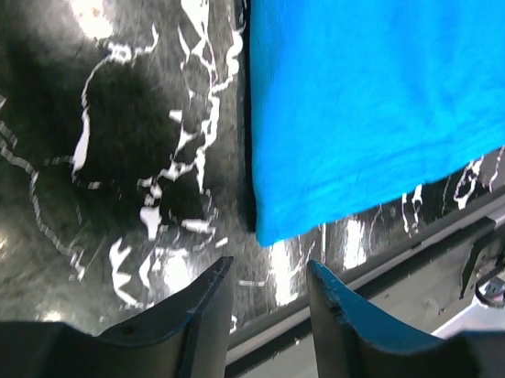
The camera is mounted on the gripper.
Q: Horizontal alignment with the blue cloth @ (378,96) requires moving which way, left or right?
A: right
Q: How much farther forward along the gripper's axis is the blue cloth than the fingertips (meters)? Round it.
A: 0.07
